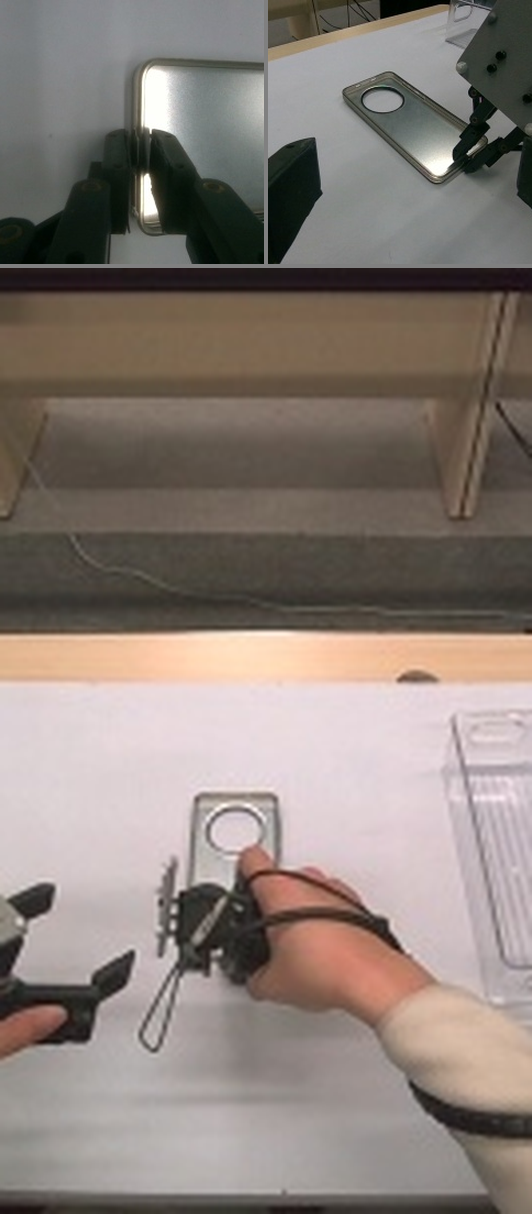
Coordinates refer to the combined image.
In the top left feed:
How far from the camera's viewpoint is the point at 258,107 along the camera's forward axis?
0.423ft

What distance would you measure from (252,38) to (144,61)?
5.9 centimetres

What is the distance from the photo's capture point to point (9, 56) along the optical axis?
91 mm

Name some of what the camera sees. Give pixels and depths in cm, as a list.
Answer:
- case (235,120): 12.6 cm

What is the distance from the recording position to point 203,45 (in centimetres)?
11.6

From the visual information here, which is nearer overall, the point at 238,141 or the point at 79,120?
the point at 79,120

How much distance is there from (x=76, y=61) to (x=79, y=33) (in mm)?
11

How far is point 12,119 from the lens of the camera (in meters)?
0.094

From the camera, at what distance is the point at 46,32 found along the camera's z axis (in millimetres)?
94

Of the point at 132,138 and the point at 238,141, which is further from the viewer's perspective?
the point at 238,141

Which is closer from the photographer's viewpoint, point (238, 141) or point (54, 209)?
point (54, 209)

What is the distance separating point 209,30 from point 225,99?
34 millimetres

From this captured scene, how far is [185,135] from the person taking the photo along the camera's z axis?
0.387 feet

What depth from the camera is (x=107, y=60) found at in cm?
10.3

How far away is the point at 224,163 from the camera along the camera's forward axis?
12.7cm

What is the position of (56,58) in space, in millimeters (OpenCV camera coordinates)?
(-31, -30, 97)

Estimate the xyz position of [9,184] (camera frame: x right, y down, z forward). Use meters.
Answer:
(-0.051, 0.022, 0.096)

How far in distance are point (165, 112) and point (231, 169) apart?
49mm
